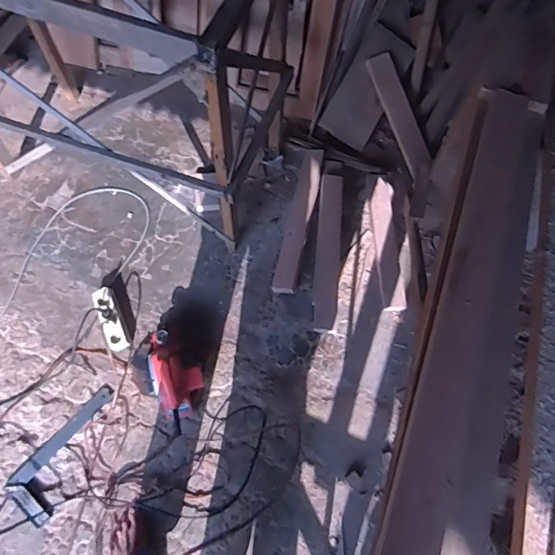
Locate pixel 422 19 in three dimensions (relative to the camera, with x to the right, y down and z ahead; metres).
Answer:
(0.538, -0.959, 1.677)

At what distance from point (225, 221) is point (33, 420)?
0.81 metres

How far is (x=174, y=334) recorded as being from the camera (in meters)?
1.41

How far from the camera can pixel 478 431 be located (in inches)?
25.42

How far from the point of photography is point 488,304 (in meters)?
0.74

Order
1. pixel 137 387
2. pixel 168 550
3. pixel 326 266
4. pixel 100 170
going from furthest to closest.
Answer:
1. pixel 100 170
2. pixel 326 266
3. pixel 137 387
4. pixel 168 550

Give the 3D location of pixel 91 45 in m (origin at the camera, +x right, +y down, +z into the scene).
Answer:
(-0.751, -0.937, 1.828)

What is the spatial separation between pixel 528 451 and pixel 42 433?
121.6 centimetres

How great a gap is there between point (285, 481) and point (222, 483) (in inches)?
6.89

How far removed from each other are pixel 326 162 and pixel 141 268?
75.2 centimetres

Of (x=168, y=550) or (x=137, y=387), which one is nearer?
(x=168, y=550)

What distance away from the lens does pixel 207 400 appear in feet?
4.36

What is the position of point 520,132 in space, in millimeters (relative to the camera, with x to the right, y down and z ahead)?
(468, -279, 871)

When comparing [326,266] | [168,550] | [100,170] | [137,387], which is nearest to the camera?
[168,550]

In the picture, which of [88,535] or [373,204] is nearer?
[88,535]

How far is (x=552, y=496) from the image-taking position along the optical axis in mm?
682

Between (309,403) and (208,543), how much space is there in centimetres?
45.2

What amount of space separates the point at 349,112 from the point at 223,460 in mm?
1289

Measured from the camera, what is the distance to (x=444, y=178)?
4.357ft

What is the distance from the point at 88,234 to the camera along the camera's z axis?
1538mm

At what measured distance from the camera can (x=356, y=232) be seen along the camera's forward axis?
1571 mm

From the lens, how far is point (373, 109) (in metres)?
1.70

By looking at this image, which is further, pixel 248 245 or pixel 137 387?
pixel 248 245
